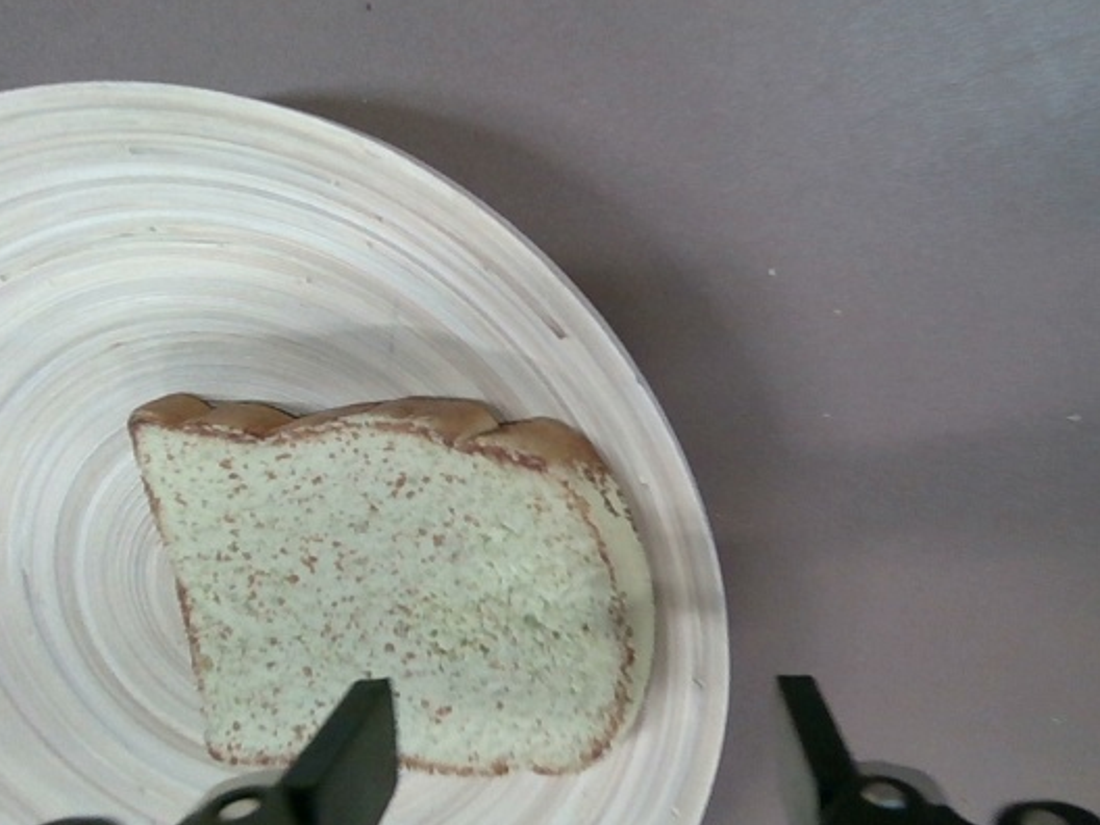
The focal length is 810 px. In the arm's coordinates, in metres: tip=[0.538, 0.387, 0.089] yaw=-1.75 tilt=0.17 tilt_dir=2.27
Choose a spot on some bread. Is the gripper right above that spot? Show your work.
Bread: pixel (428, 544)
Spot straight below the gripper: (613, 604)
Offset right in the picture ≈ -0.050 m
Offset up in the picture ≈ 0.013 m
Picture right, in the arm's axes = (cos(yaw), sin(yaw)) = (cos(-1.75), sin(-1.75)) = (-0.178, -0.984)
Picture up, in the arm's axes = (-sin(yaw), cos(yaw)) = (0.984, -0.178)
Move = offset right × picture right + offset up × picture up = -0.050 × (-0.178, -0.984) + 0.013 × (0.984, -0.178) = (0.022, 0.047) m
New position = tip + move = (0.538, 0.387) + (0.022, 0.047) = (0.560, 0.434) m
Length of the move = √(0.022² + 0.047²) = 0.052 m
Lined up (within 0.02 m)? 0.052 ≥ 0.02, so no
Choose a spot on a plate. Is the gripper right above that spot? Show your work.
Plate: pixel (171, 236)
Spot straight below the gripper: (613, 604)
Offset right in the picture ≈ -0.114 m
Offset up in the picture ≈ 0.093 m
Picture right, in the arm's axes = (cos(yaw), sin(yaw)) = (cos(-1.75), sin(-1.75)) = (-0.178, -0.984)
Picture up, in the arm's axes = (-sin(yaw), cos(yaw)) = (0.984, -0.178)
Move = offset right × picture right + offset up × picture up = -0.114 × (-0.178, -0.984) + 0.093 × (0.984, -0.178) = (0.112, 0.096) m
New position = tip + move = (0.538, 0.387) + (0.112, 0.096) = (0.650, 0.483) m
Length of the move = √(0.112² + 0.096²) = 0.148 m
Lined up (within 0.02 m)? 0.148 ≥ 0.02, so no
